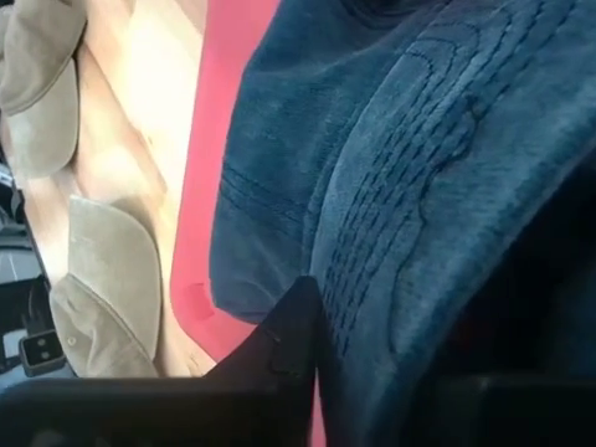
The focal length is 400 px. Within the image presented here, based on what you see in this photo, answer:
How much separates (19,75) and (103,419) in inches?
19.56

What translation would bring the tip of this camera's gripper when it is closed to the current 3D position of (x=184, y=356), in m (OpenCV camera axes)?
(-0.104, 0.093, 0.224)

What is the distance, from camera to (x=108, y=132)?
15.46 inches

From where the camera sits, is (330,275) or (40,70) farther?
(40,70)

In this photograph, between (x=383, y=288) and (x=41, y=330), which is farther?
(x=41, y=330)

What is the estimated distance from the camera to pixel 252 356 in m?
0.06

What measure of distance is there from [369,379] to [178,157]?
279 mm

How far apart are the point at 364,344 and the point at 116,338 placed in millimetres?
320

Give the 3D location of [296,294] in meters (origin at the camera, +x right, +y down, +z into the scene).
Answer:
(0.000, 0.016, 0.090)

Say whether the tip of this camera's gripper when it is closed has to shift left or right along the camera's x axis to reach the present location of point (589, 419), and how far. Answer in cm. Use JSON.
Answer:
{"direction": "right", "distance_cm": 1.8}

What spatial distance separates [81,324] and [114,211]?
0.10 meters

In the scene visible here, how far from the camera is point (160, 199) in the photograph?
336mm

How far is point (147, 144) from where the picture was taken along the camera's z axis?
0.34 metres

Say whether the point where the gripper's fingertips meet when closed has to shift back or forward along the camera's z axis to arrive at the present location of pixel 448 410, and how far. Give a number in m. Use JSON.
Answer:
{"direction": "back", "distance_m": 0.062}

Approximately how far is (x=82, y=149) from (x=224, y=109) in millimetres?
255

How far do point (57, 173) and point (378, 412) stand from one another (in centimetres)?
54.5

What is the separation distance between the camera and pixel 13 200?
63.0cm

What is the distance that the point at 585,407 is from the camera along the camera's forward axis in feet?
0.12

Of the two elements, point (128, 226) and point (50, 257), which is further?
point (50, 257)

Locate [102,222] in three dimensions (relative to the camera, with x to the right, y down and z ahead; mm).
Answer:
(-168, -1, 338)

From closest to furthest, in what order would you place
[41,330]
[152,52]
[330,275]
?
[330,275], [152,52], [41,330]

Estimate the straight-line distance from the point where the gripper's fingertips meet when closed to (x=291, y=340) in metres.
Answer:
0.04

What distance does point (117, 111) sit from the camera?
1.236 feet

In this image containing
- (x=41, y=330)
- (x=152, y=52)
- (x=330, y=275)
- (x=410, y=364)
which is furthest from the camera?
(x=41, y=330)

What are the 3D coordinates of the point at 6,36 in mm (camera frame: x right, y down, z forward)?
(-297, -191, 399)

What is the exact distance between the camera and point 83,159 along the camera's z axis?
0.44 meters

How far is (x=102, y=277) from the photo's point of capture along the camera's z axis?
0.34 metres
